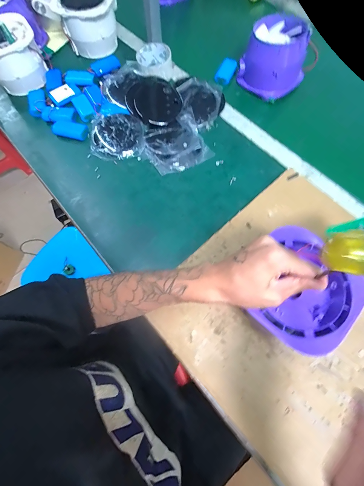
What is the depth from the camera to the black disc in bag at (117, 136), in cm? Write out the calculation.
Edge pixels: (90, 136), (144, 136)
Physical size across the view ~ 11.4 cm
Apparent size = 144 - 90 = 54 px
Focal length ~ 240 px
Depth = focal length * physical size / apparent size = 240 * 11.4 / 54 = 50.7 cm
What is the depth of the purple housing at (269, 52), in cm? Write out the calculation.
Edge pixels: (293, 15), (260, 97)
Physical size across the view ~ 20.3 cm
Apparent size = sqrt((293 - 260)**2 + (97 - 15)**2) = 88 px
Depth = focal length * physical size / apparent size = 240 * 20.3 / 88 = 55.4 cm
